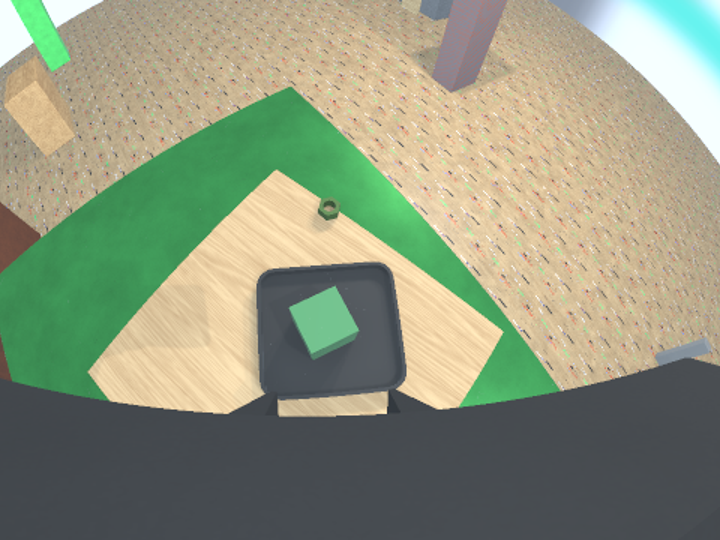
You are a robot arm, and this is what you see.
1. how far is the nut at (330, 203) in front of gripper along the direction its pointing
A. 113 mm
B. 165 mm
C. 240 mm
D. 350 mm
D
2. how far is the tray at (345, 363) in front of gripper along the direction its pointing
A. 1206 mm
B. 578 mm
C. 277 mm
C
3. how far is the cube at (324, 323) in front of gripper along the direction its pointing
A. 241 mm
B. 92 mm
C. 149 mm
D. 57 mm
A
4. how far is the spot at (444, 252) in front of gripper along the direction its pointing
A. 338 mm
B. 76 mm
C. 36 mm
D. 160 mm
A
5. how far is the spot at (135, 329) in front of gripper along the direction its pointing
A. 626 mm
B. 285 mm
B
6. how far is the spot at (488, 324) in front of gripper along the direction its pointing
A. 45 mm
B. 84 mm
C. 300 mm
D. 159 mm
C
